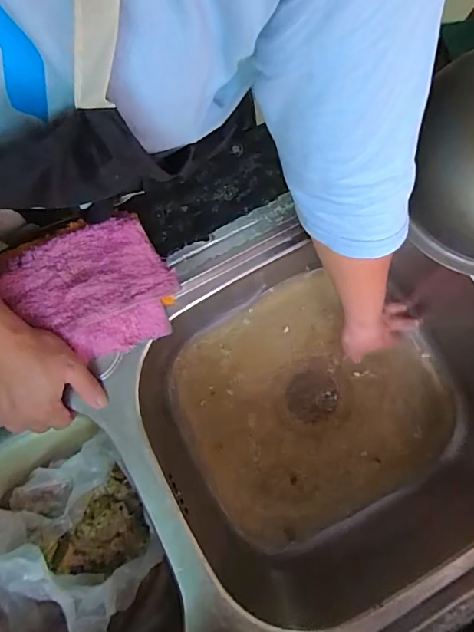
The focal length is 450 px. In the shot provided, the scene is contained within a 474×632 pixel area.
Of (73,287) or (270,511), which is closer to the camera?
(73,287)

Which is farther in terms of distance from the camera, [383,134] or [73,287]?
[73,287]

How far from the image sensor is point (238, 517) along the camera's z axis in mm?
604

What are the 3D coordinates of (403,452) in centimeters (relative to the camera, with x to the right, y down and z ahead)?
(22.3, 18.1, 62.5)

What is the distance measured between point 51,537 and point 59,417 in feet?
0.69

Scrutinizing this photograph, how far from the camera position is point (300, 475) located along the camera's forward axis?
24.27 inches

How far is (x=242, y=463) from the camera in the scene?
61.5 centimetres

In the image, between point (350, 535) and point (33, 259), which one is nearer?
point (33, 259)

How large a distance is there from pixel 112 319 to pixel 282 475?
32.9cm

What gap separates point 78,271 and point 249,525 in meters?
0.40

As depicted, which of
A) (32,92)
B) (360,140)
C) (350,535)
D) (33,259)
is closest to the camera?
(32,92)

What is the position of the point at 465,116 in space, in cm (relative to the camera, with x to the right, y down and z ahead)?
(19.8, -17.3, 37.6)

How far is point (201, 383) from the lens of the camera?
2.059 feet

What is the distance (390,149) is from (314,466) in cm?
44.5

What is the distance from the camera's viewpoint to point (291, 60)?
0.756 feet

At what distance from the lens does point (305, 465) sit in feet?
2.03

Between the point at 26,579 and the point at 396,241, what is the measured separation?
514mm

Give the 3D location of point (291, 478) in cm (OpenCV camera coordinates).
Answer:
(7.1, 21.4, 61.5)

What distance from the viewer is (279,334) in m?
0.65

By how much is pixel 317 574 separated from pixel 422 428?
232mm

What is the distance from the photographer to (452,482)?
1.936ft

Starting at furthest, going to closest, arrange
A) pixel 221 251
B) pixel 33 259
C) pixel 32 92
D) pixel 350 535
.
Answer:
pixel 350 535 → pixel 221 251 → pixel 33 259 → pixel 32 92

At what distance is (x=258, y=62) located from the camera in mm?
247
